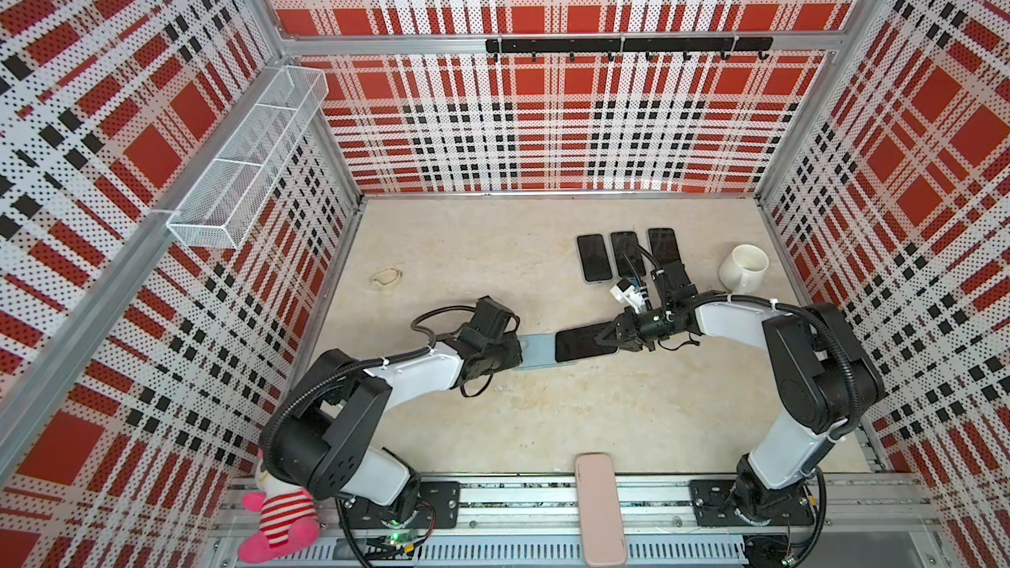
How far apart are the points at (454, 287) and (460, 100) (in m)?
0.455
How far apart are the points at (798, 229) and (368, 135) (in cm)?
114.1
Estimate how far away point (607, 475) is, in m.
0.758
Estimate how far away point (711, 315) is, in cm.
66.8
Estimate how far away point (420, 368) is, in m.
0.563
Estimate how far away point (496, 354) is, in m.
0.783
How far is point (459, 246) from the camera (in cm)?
113.0
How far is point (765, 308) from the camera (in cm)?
58.4
